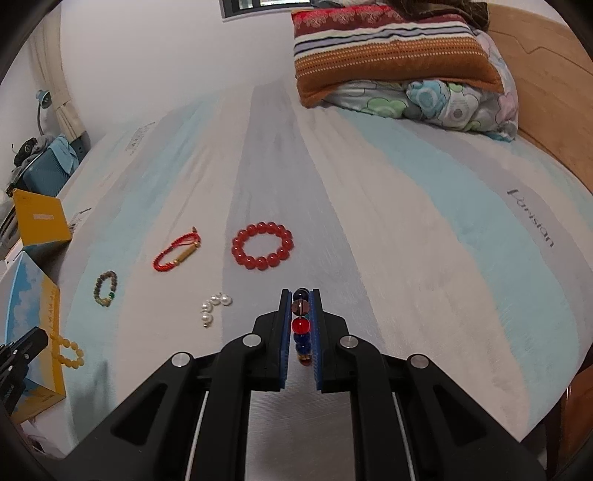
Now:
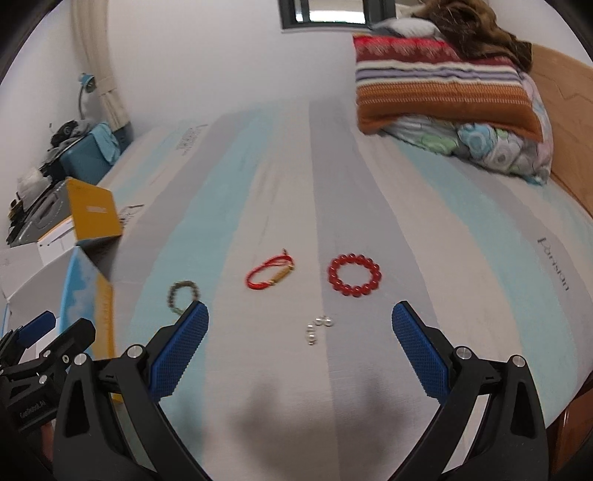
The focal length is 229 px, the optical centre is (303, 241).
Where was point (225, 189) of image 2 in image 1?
[157, 180]
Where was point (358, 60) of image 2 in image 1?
[296, 35]
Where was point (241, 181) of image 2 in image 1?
[173, 169]
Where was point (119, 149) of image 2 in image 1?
[77, 159]
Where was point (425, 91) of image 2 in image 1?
[364, 53]
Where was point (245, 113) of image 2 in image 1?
[191, 106]
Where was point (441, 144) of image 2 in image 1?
[389, 107]
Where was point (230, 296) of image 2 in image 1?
[140, 281]
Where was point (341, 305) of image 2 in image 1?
[243, 281]
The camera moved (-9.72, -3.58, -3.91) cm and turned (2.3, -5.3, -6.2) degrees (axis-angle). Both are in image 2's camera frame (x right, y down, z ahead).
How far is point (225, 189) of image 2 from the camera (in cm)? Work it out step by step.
Match in image 1: (157, 180)
Lens distortion: too large to triangulate
Depth by eye ≈ 52.4 cm
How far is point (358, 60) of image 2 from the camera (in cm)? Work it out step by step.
Match in image 1: (296, 35)
Lens distortion: too large to triangulate
Depth by eye ≈ 63.5 cm
